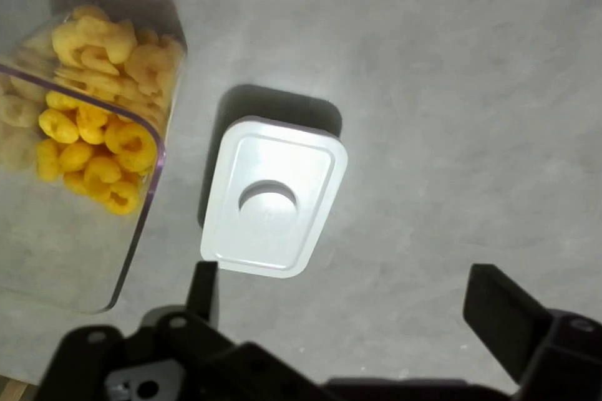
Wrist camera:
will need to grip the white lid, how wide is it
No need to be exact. Probably around 11 centimetres.
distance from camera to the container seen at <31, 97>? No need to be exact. Roughly 34 centimetres.
